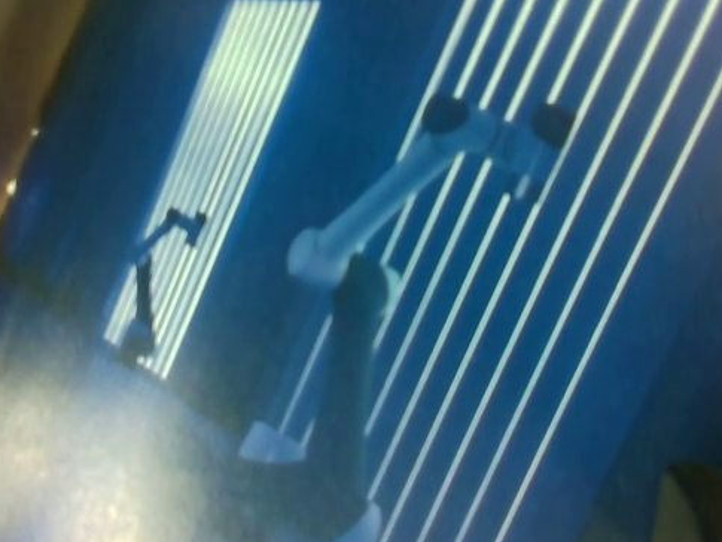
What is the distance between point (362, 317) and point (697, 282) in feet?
0.163

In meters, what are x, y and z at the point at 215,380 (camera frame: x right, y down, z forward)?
(-0.025, 0.019, 0.153)

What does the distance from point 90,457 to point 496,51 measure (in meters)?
0.100

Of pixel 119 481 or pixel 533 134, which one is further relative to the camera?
pixel 119 481

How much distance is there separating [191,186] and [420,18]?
4.8 cm

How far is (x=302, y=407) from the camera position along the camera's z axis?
0.477 feet

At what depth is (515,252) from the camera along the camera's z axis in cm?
13.2

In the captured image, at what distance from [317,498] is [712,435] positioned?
60mm

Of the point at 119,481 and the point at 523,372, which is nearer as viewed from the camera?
the point at 523,372

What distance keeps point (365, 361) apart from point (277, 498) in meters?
0.027

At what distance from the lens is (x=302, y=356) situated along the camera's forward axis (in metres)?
0.146

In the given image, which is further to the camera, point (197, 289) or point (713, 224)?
point (197, 289)

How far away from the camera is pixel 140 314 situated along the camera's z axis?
0.160 metres

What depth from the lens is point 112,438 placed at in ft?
0.530

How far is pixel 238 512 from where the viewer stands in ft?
0.490

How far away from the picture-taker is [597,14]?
5.08 inches

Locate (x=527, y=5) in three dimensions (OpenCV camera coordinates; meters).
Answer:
(0.024, -0.039, 0.133)

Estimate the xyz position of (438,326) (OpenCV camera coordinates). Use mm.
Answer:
(12, 8, 136)

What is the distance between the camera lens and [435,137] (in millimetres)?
138

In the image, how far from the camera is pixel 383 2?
0.143 meters

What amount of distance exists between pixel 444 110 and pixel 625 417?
0.052 meters
